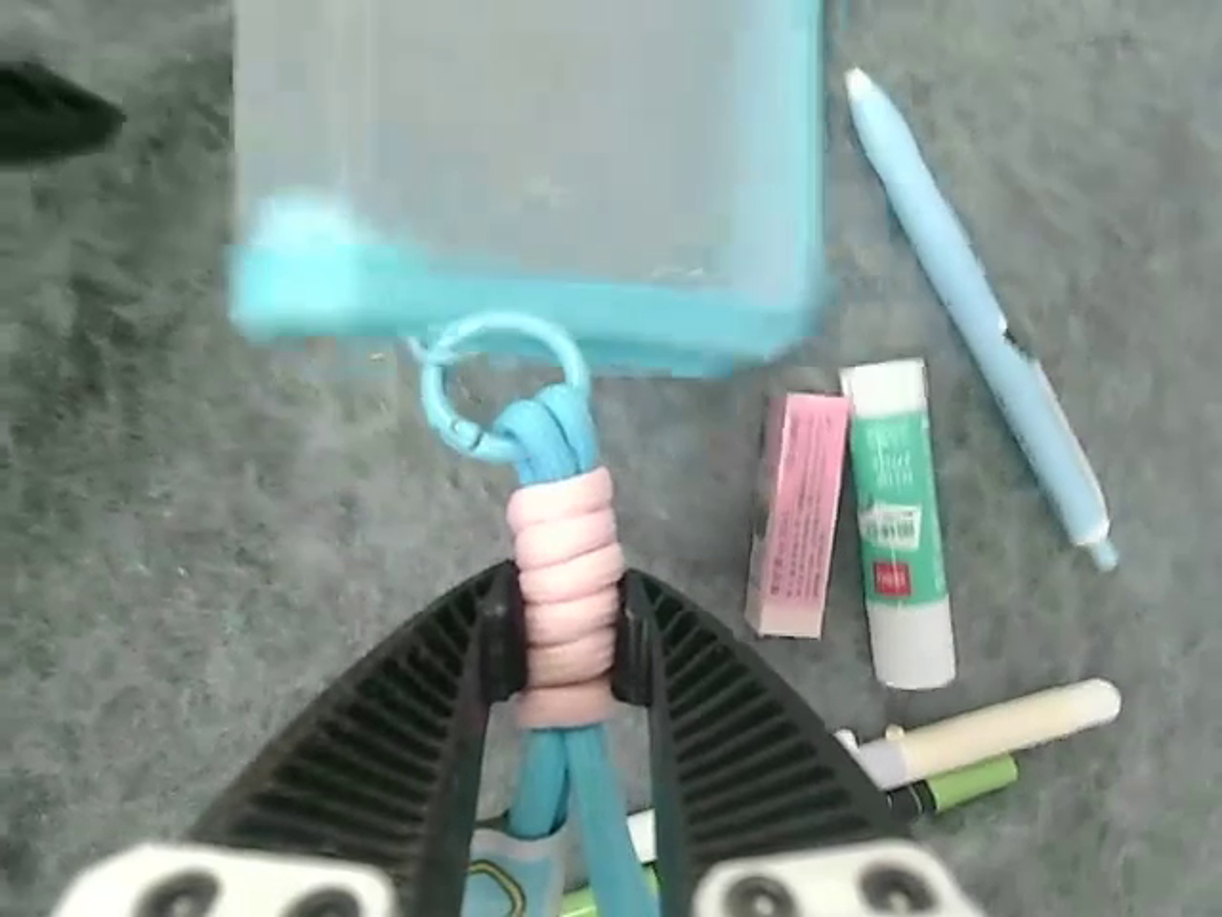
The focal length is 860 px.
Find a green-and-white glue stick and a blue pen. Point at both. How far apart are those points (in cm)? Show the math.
Green-and-white glue stick: at (898, 522), depth ≈ 21.0 cm
Blue pen: at (984, 316), depth ≈ 21.8 cm
Difference across the image ≈ 5.7 cm
Depth difference = 21.8 − 21.0 = 0.8 cm
Straight-line distance = √(difference across the image² + depth difference²) = √(5.7² + 0.8²) = 5.8 cm
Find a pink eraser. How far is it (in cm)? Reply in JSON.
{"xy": [800, 512], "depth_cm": 20.7}
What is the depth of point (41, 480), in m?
0.193
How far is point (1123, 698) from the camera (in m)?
0.240
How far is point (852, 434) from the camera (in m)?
0.214
